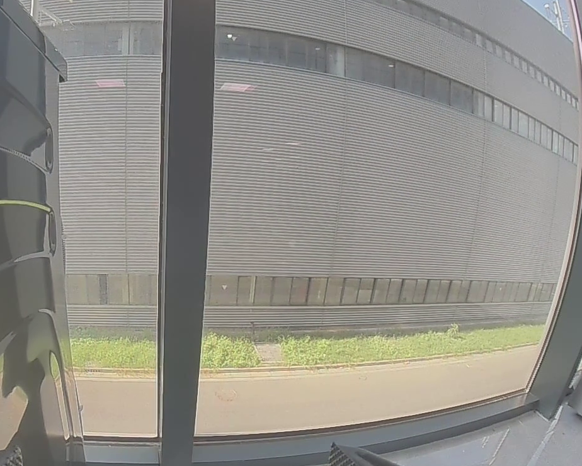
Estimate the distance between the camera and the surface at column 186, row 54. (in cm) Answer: 47.3 centimeters
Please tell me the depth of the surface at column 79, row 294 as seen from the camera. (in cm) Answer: 55.6 centimeters
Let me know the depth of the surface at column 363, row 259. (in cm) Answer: 82.3 centimeters
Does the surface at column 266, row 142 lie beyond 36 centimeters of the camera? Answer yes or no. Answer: Yes
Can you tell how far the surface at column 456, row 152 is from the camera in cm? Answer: 89.1 centimeters
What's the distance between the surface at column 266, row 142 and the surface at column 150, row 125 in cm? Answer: 23.5 centimeters
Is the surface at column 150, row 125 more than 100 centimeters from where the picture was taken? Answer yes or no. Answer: No
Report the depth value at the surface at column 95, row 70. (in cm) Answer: 51.5 centimeters
